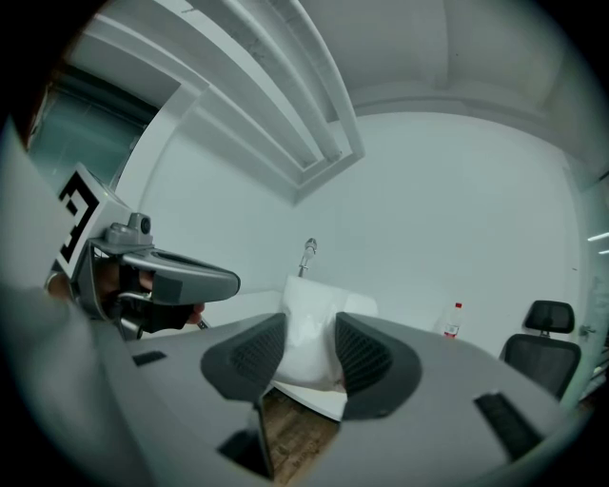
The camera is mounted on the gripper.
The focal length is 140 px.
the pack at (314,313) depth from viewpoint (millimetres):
112
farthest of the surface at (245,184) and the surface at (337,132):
surface at (337,132)
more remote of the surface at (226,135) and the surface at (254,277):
surface at (254,277)
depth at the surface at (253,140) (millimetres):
776
